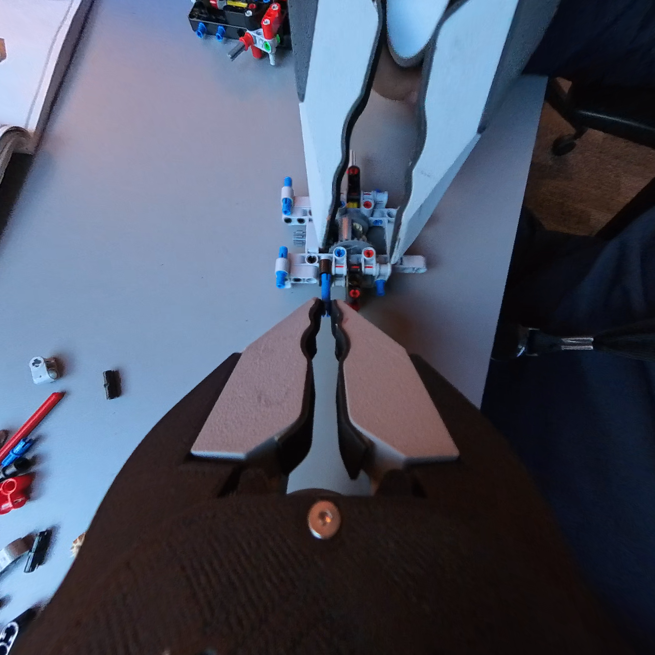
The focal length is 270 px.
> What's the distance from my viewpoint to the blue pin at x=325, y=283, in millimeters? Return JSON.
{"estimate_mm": 148}
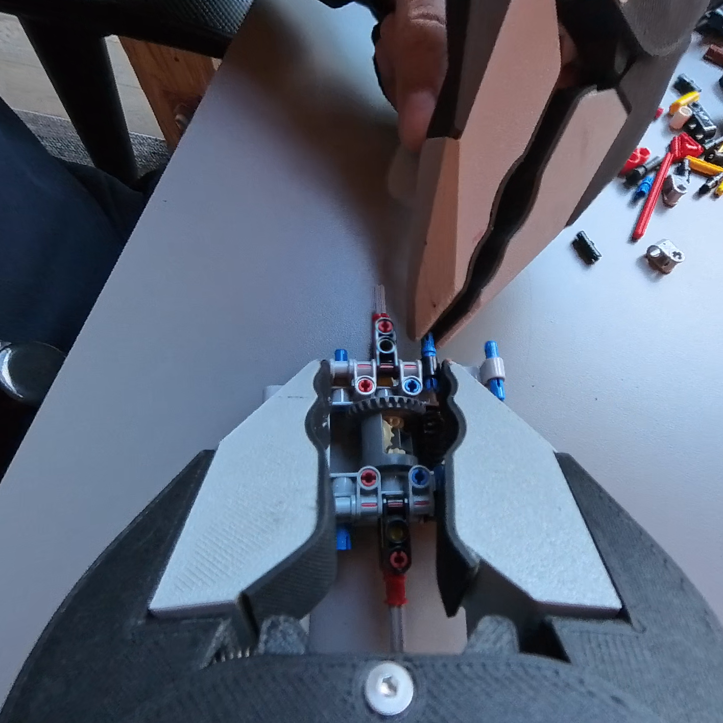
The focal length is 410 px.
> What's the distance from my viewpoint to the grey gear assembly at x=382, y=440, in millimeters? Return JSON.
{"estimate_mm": 131}
